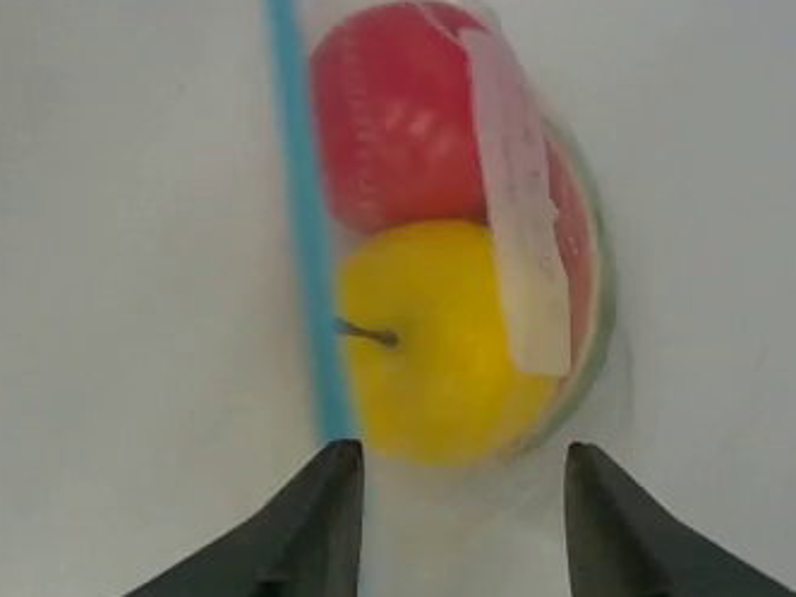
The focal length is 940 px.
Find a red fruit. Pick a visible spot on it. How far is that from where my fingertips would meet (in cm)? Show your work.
Where the fingertips would meet: pixel (461, 466), depth ~ 14.9 cm
Red fruit: pixel (392, 68), depth ~ 29.6 cm
Ahead = object depth - fingertip depth = 29.6 - 14.9 = 14.7 cm
Right of the fingertips ~ -2.4 cm
Down from the fingertips ~ -10.6 cm
Distance = sqrt(ahead**2 + right**2 + down**2) = sqrt(14.7**2 + (-2.4)**2 + (-10.6)**2) = 18.3 cm
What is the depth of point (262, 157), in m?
0.364
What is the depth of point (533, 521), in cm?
35.4
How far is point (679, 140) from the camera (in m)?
0.419
